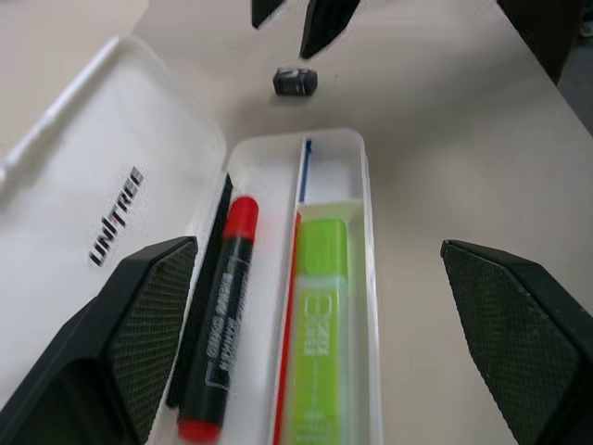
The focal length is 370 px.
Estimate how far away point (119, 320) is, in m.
0.061
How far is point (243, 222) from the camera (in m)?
0.194
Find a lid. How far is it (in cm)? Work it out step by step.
Pixel: (321, 243)
Edge pixels: (297, 247), (346, 247)
Apparent span = 346 - 297 = 49 px
Real span ~ 2.5 cm
Distance = focal length * real span / apparent span = 370 * 2.5 / 49 = 18.9 cm
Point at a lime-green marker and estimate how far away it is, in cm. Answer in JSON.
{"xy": [316, 412], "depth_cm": 14.1}
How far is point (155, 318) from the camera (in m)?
0.072
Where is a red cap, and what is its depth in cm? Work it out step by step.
Pixel: (242, 222)
Edge pixels: (227, 216), (256, 220)
Apparent span = sqrt((256 - 227)**2 + (220 - 216)**2) = 29 px
Real span ~ 1.5 cm
Distance = focal length * real span / apparent span = 370 * 1.5 / 29 = 19.1 cm
